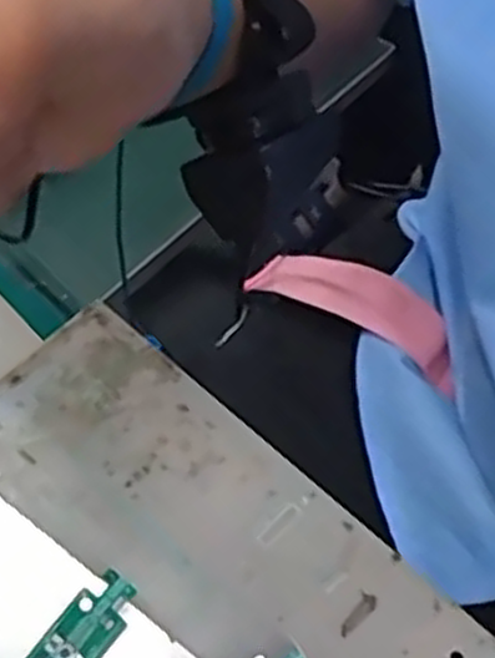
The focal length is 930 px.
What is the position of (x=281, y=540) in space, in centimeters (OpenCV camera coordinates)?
(0.9, 5.7, 24.9)

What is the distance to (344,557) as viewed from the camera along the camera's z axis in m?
0.246

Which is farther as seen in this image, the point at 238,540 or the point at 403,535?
the point at 403,535

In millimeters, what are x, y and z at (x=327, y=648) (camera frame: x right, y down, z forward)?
(20, 80, 234)

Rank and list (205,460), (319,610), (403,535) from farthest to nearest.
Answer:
(403,535), (205,460), (319,610)

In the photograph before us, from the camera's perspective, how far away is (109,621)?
229mm

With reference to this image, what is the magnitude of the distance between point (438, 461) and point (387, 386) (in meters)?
0.042

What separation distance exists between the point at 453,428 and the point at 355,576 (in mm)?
191

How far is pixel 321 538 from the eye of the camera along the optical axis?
0.249 metres

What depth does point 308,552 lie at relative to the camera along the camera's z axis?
9.72 inches

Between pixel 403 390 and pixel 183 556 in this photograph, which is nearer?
pixel 183 556

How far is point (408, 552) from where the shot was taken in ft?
1.439

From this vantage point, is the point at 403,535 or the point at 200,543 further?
the point at 403,535

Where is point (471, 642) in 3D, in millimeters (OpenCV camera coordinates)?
(55, 77, 232)

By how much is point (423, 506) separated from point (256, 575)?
0.199 meters

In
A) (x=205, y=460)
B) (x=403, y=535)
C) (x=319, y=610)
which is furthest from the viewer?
(x=403, y=535)

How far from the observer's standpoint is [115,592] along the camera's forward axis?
0.758ft

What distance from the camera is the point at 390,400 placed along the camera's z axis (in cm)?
43.9

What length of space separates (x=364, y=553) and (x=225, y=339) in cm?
29.1

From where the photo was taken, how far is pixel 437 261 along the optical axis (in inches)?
18.07

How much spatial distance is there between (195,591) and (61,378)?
0.258ft

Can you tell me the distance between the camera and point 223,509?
0.255 m

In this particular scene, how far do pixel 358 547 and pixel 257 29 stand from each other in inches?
6.31
